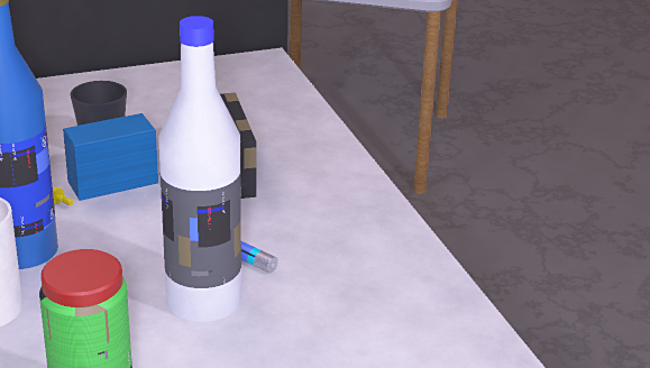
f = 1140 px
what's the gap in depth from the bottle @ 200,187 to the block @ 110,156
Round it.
25 cm

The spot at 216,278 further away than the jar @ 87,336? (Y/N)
Y

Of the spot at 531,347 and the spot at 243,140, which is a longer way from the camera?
the spot at 531,347

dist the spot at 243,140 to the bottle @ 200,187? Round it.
25 cm

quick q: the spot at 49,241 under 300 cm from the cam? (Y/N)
Y

